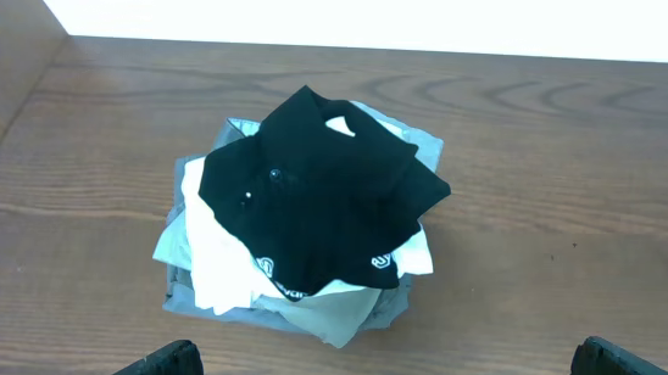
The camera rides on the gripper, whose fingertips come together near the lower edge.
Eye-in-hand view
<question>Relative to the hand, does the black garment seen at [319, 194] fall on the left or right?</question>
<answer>left</answer>
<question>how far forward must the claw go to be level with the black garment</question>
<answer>27.2cm</answer>
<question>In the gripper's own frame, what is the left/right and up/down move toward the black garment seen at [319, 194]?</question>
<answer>left: 6.5cm and down: 6.9cm</answer>
